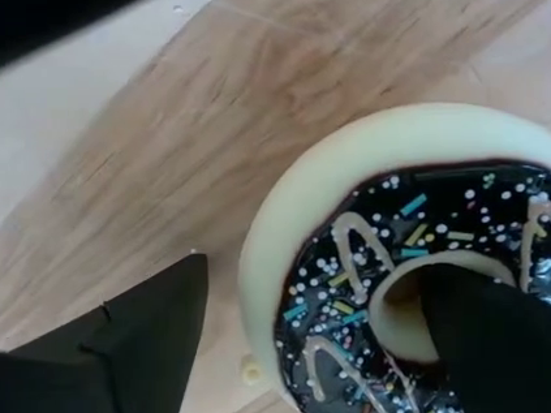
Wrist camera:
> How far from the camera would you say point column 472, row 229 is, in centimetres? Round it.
9 centimetres
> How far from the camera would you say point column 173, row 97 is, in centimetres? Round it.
9 centimetres
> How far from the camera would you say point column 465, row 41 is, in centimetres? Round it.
9 centimetres
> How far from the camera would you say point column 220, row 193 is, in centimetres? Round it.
10 centimetres
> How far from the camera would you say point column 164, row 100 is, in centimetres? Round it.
9 centimetres
